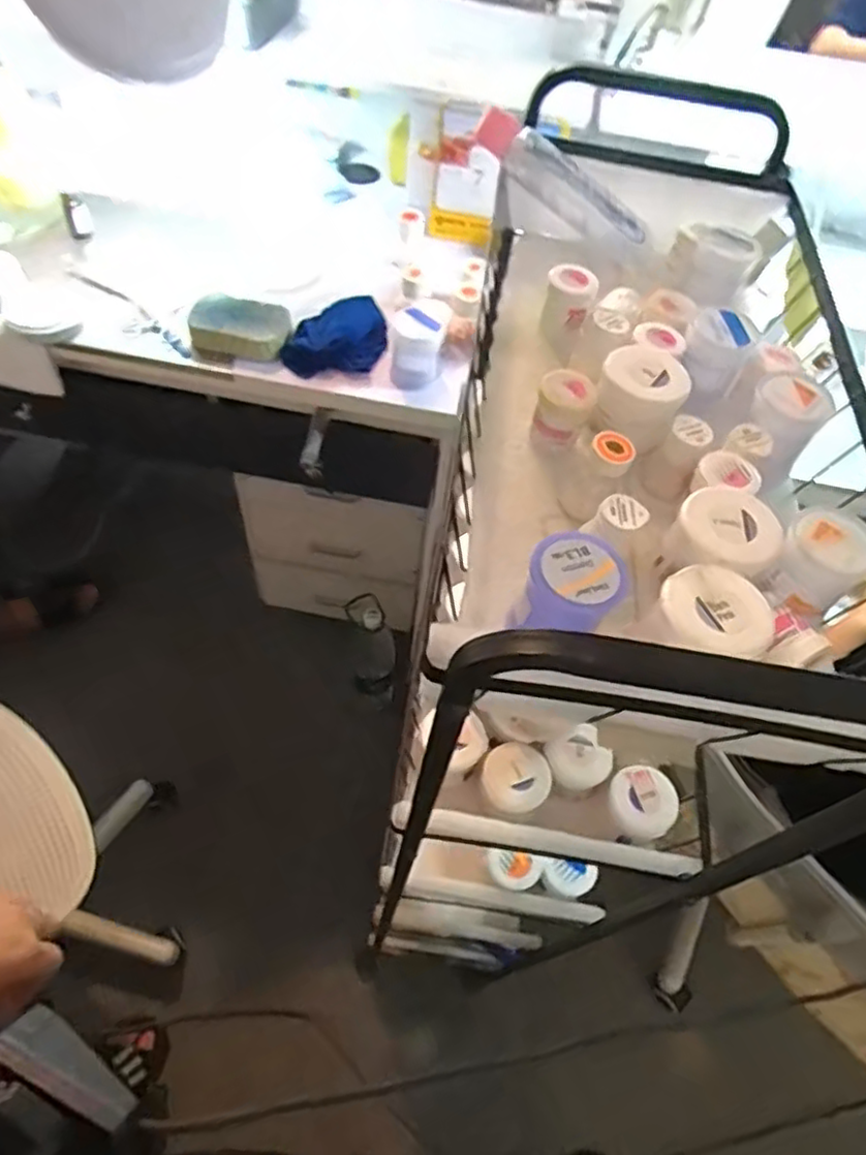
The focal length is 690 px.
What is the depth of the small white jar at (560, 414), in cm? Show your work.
Endpoints: (559, 368), (559, 450)
True span ≈ 4.8 cm
Apparent span = 450 − 368 = 82 px
Distance = focal length × true span ÷ apparent span = 690 × 4.8 ÷ 82 = 40.4 cm
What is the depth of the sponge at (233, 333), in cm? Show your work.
Endpoints: (187, 321), (292, 331)
True span ≈ 13.3 cm
Apparent span = √((292 − 187)² + (331 − 321)²) = 105 px
Distance = focal length × true span ÷ apparent span = 690 × 13.3 ÷ 105 = 87.4 cm
